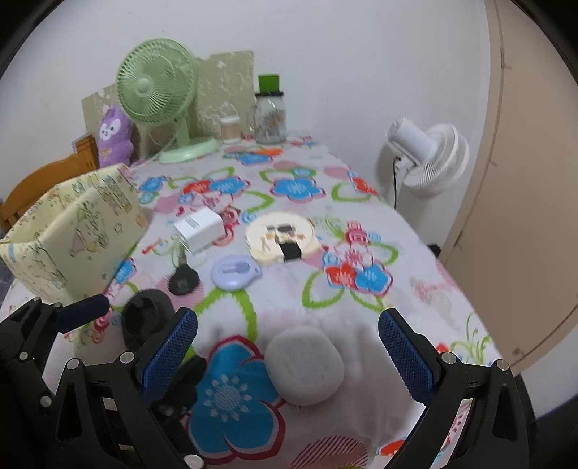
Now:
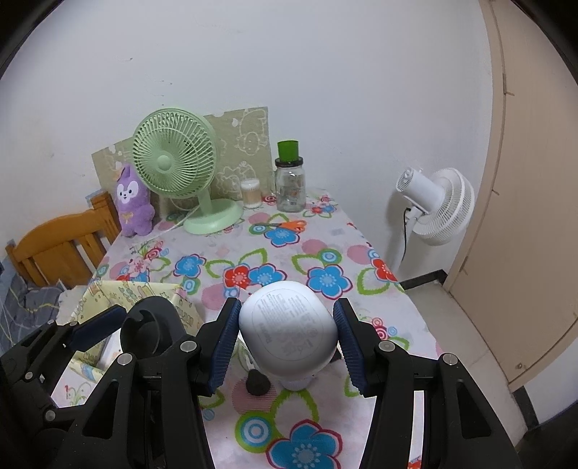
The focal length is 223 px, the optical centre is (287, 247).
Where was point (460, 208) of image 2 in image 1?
[452, 158]
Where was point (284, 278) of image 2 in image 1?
[247, 186]
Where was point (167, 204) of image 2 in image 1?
[147, 144]
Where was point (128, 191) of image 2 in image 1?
[110, 129]
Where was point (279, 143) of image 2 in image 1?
[260, 77]
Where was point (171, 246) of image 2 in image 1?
[141, 175]
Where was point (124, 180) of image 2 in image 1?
[108, 119]
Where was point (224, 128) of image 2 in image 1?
[209, 71]
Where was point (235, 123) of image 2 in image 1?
[220, 65]
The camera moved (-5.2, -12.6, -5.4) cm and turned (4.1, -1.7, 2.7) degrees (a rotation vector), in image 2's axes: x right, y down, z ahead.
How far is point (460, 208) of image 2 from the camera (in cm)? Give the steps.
In image 1: (452, 158)
Lens distortion: too large to triangulate
Depth by eye ~ 51.6 cm
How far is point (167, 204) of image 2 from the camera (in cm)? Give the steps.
In image 1: (147, 144)
Lens distortion: too large to triangulate
Depth by eye ~ 64.5 cm
